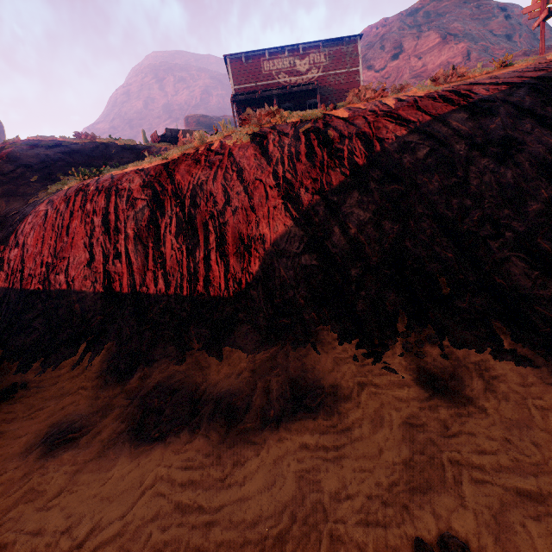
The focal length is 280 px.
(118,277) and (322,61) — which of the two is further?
(322,61)

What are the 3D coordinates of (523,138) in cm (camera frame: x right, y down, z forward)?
(527, -292, 586)

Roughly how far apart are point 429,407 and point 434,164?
495 centimetres

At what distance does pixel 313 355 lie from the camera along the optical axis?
466 centimetres

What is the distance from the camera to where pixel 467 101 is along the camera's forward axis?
6.79m

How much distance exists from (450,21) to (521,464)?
211ft

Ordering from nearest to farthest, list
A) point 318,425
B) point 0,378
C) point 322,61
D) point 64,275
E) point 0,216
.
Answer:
point 318,425, point 0,378, point 64,275, point 0,216, point 322,61

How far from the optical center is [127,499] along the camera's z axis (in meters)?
2.89

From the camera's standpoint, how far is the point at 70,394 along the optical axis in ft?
16.5

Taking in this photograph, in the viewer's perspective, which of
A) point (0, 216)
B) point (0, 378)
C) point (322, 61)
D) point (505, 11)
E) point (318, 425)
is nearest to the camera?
point (318, 425)

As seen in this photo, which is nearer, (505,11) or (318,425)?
(318,425)

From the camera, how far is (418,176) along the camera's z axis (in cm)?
589

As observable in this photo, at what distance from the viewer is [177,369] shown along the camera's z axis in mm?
5082

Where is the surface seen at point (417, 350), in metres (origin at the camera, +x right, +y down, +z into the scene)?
(2.19, 1.15, 4.27)

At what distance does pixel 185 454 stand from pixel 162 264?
436cm

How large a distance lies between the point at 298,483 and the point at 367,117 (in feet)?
25.7

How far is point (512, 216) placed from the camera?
5203mm

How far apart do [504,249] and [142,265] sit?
7.61m

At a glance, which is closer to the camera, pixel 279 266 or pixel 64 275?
pixel 279 266

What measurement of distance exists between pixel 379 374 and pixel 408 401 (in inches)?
21.4

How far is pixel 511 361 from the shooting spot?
382 centimetres

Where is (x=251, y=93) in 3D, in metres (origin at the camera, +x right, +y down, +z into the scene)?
(-1.77, -13.13, 19.86)

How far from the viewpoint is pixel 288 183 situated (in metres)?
6.43
